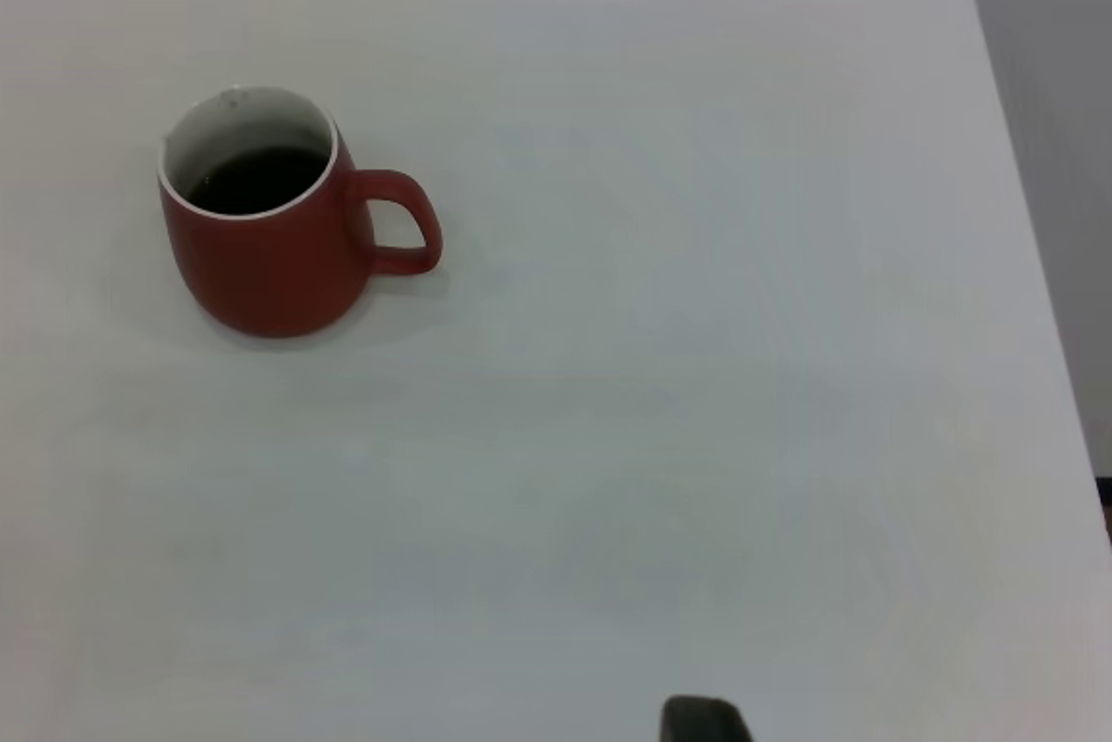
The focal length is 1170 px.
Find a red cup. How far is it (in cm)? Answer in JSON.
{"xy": [274, 255], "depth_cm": 51.5}
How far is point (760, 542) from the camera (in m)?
0.53
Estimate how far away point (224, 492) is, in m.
0.53
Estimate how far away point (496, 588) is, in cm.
51.3
